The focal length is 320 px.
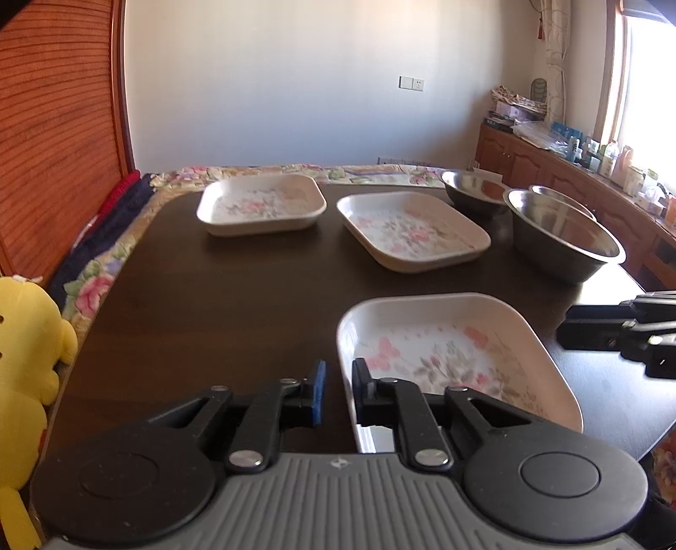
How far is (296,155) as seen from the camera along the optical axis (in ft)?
6.447

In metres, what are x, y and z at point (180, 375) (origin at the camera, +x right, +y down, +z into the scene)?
(-0.108, 0.054, 0.187)

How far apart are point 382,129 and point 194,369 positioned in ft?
6.975

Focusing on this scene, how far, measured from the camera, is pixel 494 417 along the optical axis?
0.249 ft

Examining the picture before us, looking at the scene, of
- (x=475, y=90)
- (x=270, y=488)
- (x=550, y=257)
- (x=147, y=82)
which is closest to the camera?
(x=270, y=488)

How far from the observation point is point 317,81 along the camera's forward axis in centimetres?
166.3

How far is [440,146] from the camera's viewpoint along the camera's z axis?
2.037m

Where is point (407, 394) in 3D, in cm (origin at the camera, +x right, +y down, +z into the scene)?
(2.1, 3.1, 9.4)

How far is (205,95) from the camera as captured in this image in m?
1.583

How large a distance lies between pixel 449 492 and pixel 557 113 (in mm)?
2374

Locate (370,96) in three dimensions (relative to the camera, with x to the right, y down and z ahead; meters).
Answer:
(0.193, -1.299, 1.767)

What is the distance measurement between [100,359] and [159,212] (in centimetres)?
26.1

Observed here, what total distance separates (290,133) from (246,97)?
1.280ft

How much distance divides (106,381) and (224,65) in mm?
2063

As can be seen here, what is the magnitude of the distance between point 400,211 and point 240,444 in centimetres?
37.3

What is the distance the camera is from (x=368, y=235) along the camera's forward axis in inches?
13.35

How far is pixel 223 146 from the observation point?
1.829 m

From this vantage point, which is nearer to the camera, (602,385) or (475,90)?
(602,385)

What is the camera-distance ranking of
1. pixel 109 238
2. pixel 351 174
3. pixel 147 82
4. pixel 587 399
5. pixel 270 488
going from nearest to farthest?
pixel 270 488 → pixel 587 399 → pixel 109 238 → pixel 351 174 → pixel 147 82

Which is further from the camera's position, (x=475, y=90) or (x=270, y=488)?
(x=475, y=90)

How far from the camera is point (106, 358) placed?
18.7 cm

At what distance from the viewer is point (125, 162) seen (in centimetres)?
90.8

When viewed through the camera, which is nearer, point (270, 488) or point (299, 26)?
point (270, 488)
